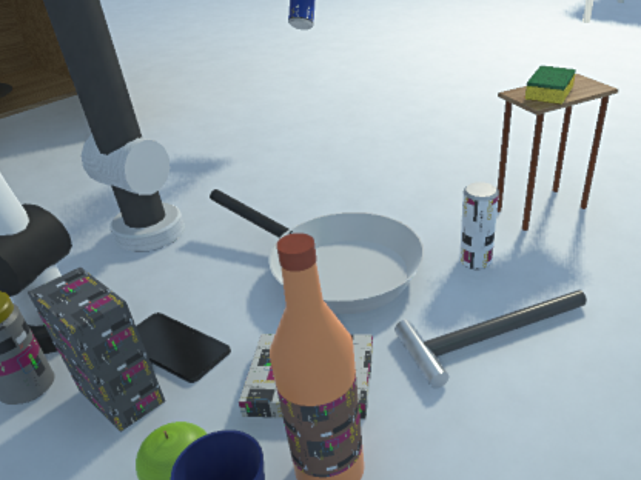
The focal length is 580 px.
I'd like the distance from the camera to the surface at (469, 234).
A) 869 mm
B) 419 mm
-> A)
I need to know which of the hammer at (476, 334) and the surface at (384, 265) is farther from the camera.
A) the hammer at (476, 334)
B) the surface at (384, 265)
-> B)
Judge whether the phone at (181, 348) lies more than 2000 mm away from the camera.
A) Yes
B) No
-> B)
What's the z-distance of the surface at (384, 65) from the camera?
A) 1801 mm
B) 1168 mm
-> A)
